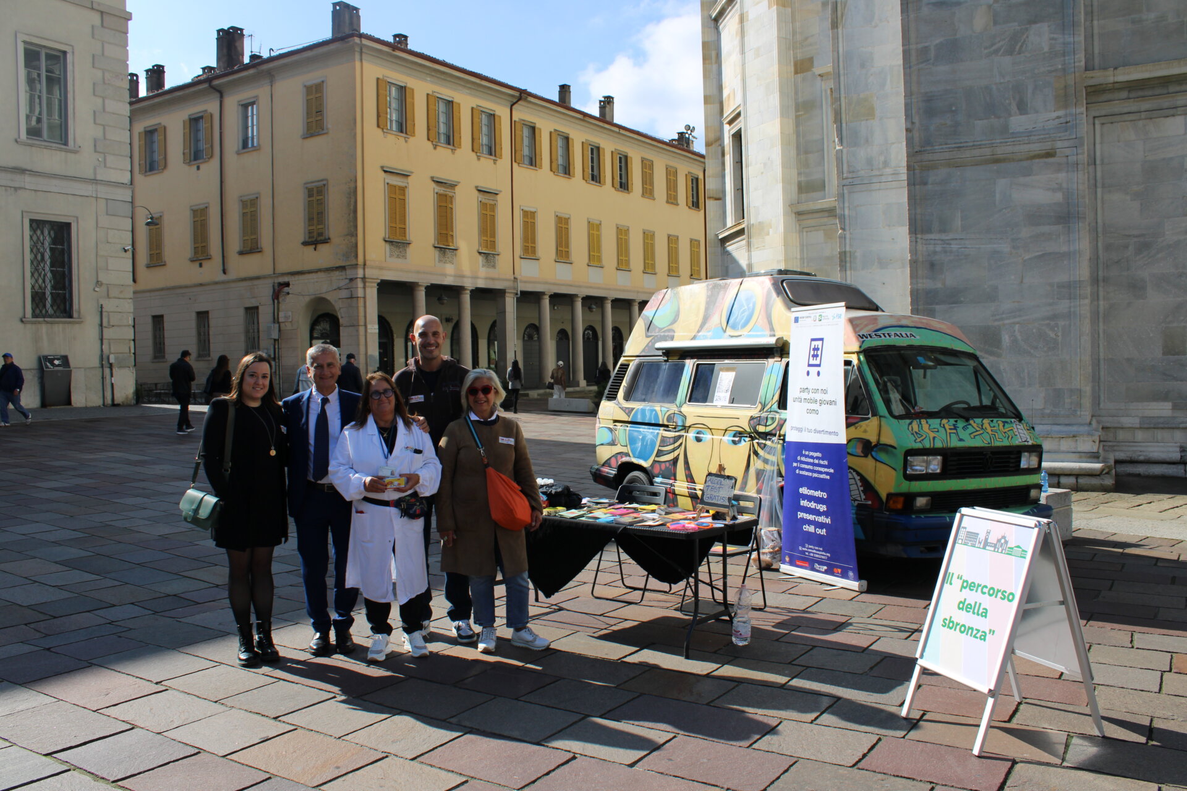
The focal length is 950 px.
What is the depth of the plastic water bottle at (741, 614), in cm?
565.6
